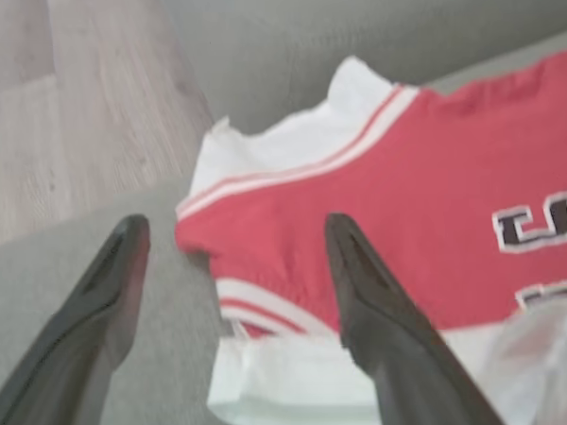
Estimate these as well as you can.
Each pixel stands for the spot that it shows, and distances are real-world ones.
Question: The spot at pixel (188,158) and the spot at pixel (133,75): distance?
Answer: Estimated: 11.0 inches.

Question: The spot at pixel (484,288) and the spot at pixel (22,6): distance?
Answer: Estimated: 51.9 inches.

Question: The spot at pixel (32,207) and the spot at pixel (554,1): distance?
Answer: Estimated: 29.3 inches.

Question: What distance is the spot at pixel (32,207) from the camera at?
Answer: Somewhere near 28.4 inches.

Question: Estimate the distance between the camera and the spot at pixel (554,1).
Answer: Around 16.8 inches.

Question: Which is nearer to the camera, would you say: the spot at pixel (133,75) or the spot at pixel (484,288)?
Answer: That's the spot at pixel (484,288).

